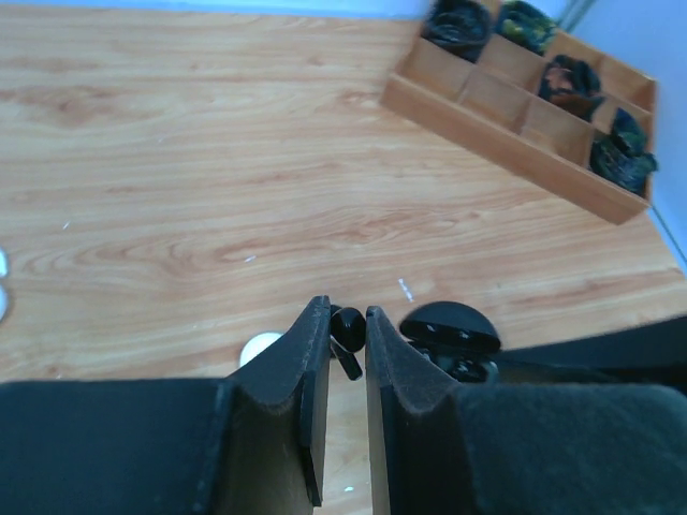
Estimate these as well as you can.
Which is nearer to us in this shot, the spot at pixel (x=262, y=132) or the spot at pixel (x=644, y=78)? the spot at pixel (x=262, y=132)
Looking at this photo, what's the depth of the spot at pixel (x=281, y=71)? 51.4cm
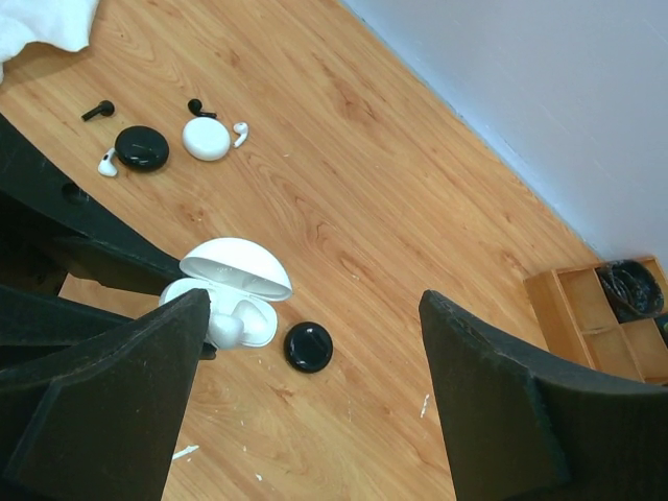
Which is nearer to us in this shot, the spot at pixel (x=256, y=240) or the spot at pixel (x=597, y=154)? the spot at pixel (x=256, y=240)
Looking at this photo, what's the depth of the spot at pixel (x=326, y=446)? 37.6cm
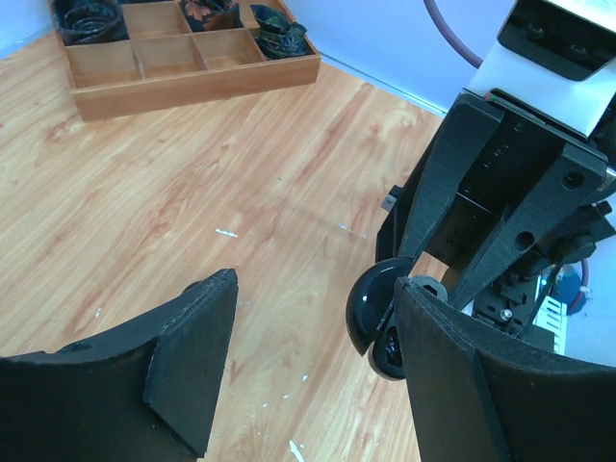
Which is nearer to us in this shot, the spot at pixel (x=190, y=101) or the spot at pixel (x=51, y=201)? the spot at pixel (x=51, y=201)
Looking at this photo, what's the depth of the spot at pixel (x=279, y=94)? 58.6cm
